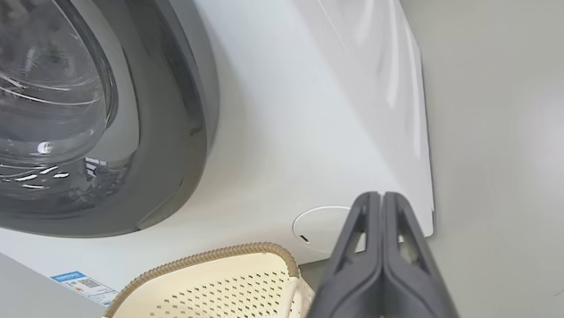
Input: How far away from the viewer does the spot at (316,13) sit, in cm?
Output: Roughly 35.8 cm from the viewpoint.
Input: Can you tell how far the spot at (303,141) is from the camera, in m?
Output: 0.426 m, roughly.
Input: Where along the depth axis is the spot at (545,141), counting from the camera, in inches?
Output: I'd say 20.3 in.
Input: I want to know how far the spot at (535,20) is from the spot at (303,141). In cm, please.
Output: They're about 54.6 cm apart.
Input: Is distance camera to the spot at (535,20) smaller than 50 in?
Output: yes
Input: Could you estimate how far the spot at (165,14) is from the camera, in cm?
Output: Somewhere near 30.5 cm.
